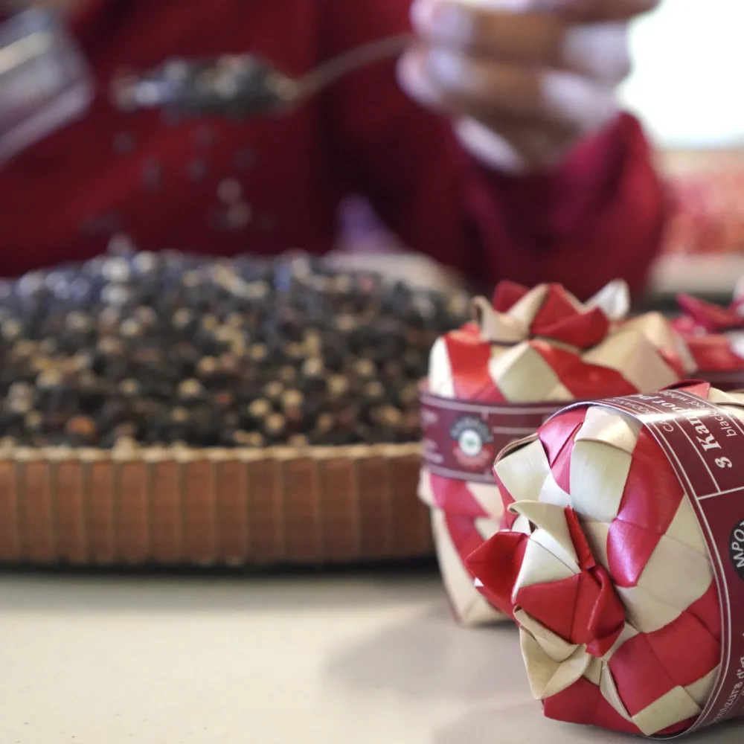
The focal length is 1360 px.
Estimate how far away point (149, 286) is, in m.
0.47
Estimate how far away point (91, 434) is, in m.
0.42
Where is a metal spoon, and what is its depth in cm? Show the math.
Pixel: (241, 82)
Endpoints: (114, 100), (404, 48)
Apparent size = √((404 − 114)² + (100 − 48)²) = 295 px
Actual size ≈ 14.2 cm
Depth = focal length × actual size ÷ apparent size = 1360 × 14.2 ÷ 295 = 65.5 cm
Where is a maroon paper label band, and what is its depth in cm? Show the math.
Pixel: (475, 434)
Endpoints: (424, 446), (564, 407)
Apparent size = √((564 − 424)² + (446 − 407)²) = 145 px
Actual size ≈ 3.9 cm
Depth = focal length × actual size ÷ apparent size = 1360 × 3.9 ÷ 145 = 36.6 cm
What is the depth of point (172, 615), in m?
0.40
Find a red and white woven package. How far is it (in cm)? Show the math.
Pixel: (520, 397)
Endpoints: (434, 534), (618, 281)
Apparent size = √((618 − 434)² + (534 − 281)²) = 313 px
Actual size ≈ 8.4 cm
Depth = focal length × actual size ÷ apparent size = 1360 × 8.4 ÷ 313 = 36.5 cm
